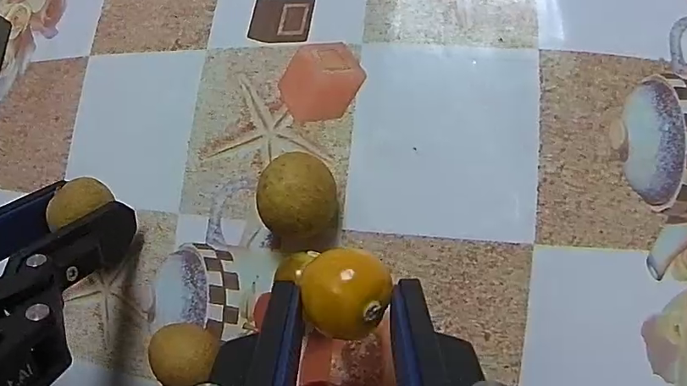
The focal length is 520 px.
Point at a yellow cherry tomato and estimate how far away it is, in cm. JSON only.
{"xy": [346, 294], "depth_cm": 11.2}
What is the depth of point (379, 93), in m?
0.178
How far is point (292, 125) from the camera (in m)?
0.184
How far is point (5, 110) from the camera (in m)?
0.225
